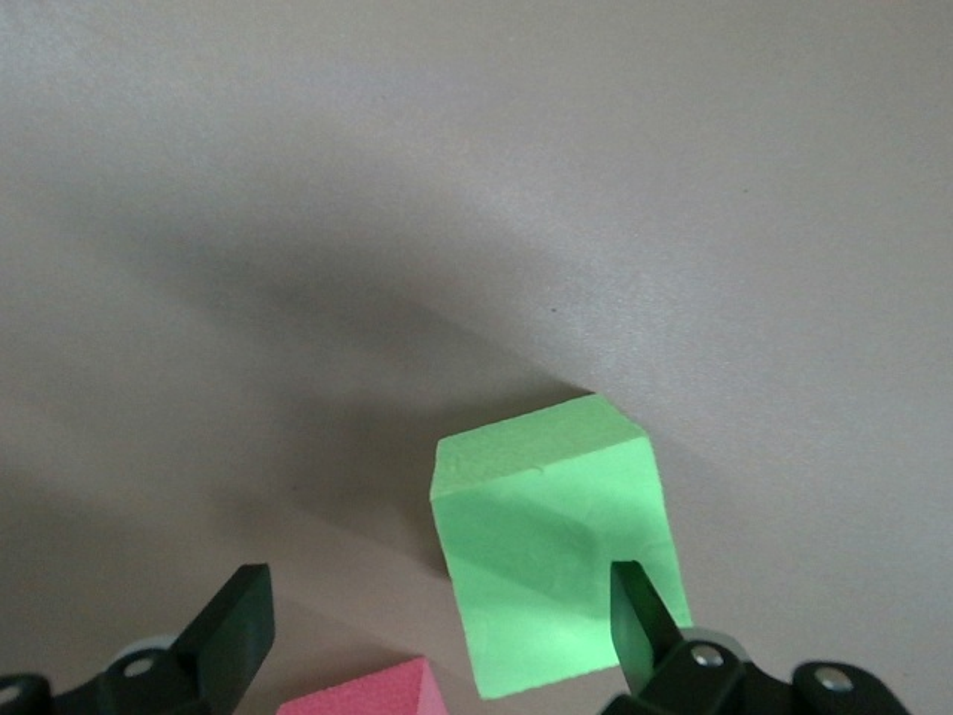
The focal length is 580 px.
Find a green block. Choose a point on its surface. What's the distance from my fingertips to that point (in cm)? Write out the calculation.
Where the fingertips would meet: at (441, 569), depth ≈ 16.4 cm
Green block: at (547, 495), depth ≈ 14.6 cm
Forward = object depth − fingertip depth = 14.6 − 16.4 = -1.8 cm
Right of the fingertips ≈ 2.8 cm
Down from the fingertips ≈ -2.6 cm
Distance = √(forward² + right² + down²) = √((-1.8)² + 2.8² + (-2.6)²) = 4.2 cm
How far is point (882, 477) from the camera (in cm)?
20.9
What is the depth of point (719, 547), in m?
0.21
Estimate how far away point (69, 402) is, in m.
0.20
